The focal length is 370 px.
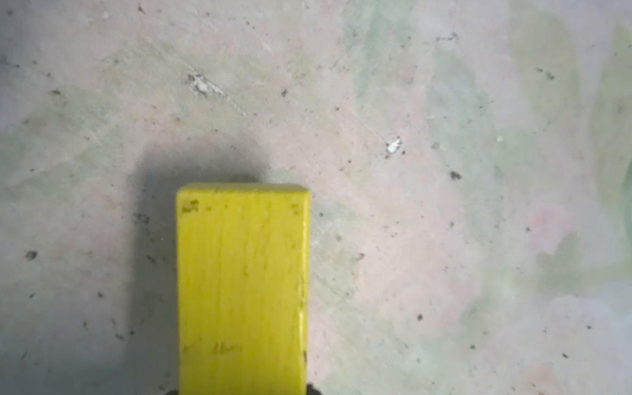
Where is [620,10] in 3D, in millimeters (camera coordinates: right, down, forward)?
(93, -56, 137)

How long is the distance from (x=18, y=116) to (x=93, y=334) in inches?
2.11

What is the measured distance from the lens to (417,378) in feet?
0.419

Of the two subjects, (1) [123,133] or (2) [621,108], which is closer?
(1) [123,133]

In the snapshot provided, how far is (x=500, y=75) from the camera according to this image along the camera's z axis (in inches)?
4.85

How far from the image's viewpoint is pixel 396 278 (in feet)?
0.391

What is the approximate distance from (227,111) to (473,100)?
0.074m

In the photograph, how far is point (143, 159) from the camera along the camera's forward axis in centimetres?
8.6

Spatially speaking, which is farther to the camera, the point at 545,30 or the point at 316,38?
the point at 545,30

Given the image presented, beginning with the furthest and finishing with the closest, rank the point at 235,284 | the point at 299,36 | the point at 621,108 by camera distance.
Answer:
the point at 621,108
the point at 299,36
the point at 235,284

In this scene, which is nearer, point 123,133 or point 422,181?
point 123,133

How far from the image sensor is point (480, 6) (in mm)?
117

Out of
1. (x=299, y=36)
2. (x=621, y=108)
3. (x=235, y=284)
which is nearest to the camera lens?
(x=235, y=284)

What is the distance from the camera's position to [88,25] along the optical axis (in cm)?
7.7

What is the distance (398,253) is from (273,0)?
0.249 ft

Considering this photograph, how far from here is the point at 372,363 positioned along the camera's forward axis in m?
0.120

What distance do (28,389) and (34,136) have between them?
2.35 inches

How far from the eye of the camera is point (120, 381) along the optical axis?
0.091m

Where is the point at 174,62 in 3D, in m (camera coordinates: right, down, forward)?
(-0.035, -0.031, 0.086)

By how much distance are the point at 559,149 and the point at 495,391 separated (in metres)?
0.077

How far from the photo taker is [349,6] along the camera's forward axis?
4.00 inches

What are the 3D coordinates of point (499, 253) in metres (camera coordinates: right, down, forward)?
(0.056, 0.016, 0.133)
